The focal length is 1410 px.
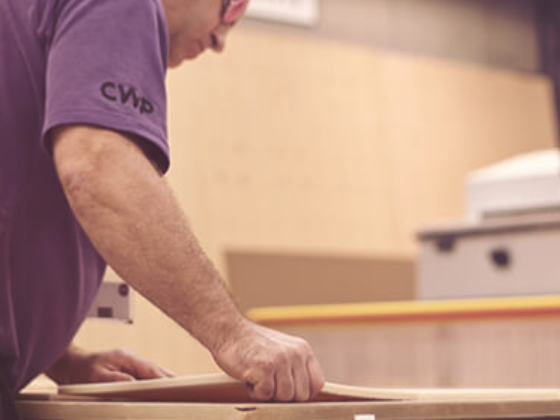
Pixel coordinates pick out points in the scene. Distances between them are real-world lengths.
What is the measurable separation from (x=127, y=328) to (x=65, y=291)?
353cm

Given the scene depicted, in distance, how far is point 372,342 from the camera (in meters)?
3.80

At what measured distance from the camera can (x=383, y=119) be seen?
6333 millimetres

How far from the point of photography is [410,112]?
253 inches

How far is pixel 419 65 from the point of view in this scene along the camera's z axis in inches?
256

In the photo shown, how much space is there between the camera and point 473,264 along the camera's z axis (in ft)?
14.0

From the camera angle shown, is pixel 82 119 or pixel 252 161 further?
pixel 252 161

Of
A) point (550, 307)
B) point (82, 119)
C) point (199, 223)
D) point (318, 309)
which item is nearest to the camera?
point (82, 119)

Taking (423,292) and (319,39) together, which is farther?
(319,39)

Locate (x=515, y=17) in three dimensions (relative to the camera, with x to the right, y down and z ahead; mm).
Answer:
(1225, -1002, 7396)

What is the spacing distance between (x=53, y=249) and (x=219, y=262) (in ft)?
13.0

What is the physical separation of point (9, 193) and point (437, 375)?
2.17 m

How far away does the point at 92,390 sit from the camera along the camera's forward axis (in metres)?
1.74

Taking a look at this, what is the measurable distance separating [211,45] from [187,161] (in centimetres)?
351

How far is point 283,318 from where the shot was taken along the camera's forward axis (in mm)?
4113

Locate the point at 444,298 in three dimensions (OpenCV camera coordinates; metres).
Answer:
(0.51, 0.28, 4.37)

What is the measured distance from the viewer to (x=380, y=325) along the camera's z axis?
3.76 metres

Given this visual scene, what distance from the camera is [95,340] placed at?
4.97 metres

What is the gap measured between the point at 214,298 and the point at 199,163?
13.4 ft

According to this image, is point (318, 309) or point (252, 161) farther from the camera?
point (252, 161)

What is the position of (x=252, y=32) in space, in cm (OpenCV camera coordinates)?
(-12, -74, 590)

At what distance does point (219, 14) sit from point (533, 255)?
7.62 feet

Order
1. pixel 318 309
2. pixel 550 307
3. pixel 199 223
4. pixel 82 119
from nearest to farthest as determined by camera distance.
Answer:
1. pixel 82 119
2. pixel 550 307
3. pixel 318 309
4. pixel 199 223
